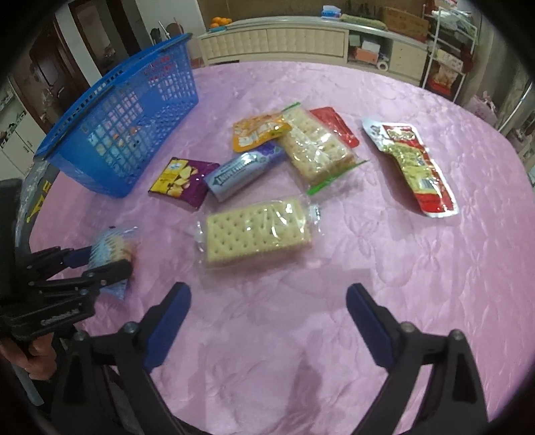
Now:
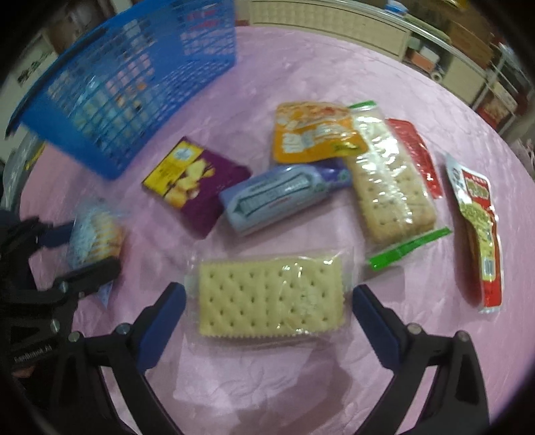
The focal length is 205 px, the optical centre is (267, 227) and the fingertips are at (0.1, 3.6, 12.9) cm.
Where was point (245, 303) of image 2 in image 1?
[239, 233]
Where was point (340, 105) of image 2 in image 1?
[276, 111]
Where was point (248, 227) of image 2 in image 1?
[224, 191]
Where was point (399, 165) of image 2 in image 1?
[317, 134]
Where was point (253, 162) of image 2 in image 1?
[222, 160]
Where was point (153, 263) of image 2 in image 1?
[164, 236]
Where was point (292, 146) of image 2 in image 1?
[245, 143]
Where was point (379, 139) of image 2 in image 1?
[302, 123]
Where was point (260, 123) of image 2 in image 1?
[223, 136]
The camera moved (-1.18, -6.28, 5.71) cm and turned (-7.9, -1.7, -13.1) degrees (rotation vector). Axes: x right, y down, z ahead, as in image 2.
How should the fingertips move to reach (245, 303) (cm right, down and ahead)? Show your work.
Same point in image 1: (239, 233)
Lens distortion: small
Without the rotation = (239, 233) rotated by (7.9, 1.7, 13.1) degrees = (248, 199)
Parallax in y = 199 - 303 = -104 px
Pixels from centre = 199 - 227 = -28 px
Depth = (focal length × move down - pixels from centre × move ahead) / parallax = (205 × (-6.28) - (-28) × 5.71) / (-104) = (-1287.4 - (-159.88)) / (-104) = -1127.52 / (-104) = 10.8 cm
Right of the camera ≈ -1.2 cm
Down from the camera ≈ 4.2 cm
Offset = (right, down, depth) - fingertips = (-1.2, 4.2, 10.8) - (0.1, 3.6, 12.9) = (-1.3, 0.6, -2.1) cm
Between the fingers? yes
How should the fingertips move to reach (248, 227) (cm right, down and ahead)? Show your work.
Same point in image 1: (224, 191)
Lens distortion: small
Without the rotation = (224, 191) rotated by (7.9, 1.7, 13.1) degrees = (242, 153)
Parallax in y = 153 - 227 = -74 px
Pixels from centre = 153 - 227 = -74 px
Depth = (focal length × move down - pixels from centre × move ahead) / parallax = (205 × (-6.28) - (-74) × 5.71) / (-74) = (-1287.4 - (-422.54)) / (-74) = -864.86 / (-74) = 11.7 cm
Right of the camera = (x - centre x) × depth / focal length = (248 - 267) × 11.7 / 205 = -1.1 cm
Down from the camera = (y - centre y) × depth / focal length = (227 - 227) × 11.7 / 205 = 0.0 cm
Offset = (right, down, depth) - fingertips = (-1.1, 0.0, 11.7) - (0.1, 3.6, 12.9) = (-1.2, -3.6, -1.2) cm
Between the fingers? no
